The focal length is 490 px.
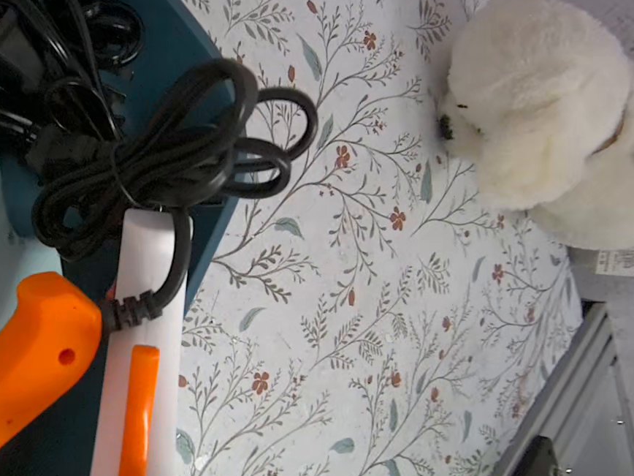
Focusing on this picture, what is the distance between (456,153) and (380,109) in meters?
0.093

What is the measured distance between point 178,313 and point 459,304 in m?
0.388

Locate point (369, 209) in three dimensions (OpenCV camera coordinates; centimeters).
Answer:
(3.2, -1.8, 39.1)

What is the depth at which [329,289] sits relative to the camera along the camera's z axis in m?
0.356

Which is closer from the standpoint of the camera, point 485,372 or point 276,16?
point 276,16

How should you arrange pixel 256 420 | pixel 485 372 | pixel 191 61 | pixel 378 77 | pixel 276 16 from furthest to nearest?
1. pixel 485 372
2. pixel 378 77
3. pixel 276 16
4. pixel 256 420
5. pixel 191 61

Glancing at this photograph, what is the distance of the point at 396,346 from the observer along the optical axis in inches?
16.13

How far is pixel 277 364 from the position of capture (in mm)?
315

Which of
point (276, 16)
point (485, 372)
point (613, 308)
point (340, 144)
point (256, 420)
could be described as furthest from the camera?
point (613, 308)

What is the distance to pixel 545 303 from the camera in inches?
23.41

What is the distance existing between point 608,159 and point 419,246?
5.61 inches

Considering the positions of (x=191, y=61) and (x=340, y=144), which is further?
(x=340, y=144)

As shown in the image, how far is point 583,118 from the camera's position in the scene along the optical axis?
431 mm

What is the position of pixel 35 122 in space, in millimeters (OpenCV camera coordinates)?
(-106, -44, 171)

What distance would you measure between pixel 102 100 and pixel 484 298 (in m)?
0.410

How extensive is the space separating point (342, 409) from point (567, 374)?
366 mm

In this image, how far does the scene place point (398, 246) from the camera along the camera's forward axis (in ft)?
1.363

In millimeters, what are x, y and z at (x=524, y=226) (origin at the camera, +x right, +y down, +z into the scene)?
(180, -6, 563)

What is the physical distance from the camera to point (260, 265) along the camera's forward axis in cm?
30.8

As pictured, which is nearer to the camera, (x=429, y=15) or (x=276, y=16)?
(x=276, y=16)

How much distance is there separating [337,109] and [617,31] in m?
0.379

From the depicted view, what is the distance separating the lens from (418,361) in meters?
0.431

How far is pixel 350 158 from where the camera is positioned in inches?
14.89
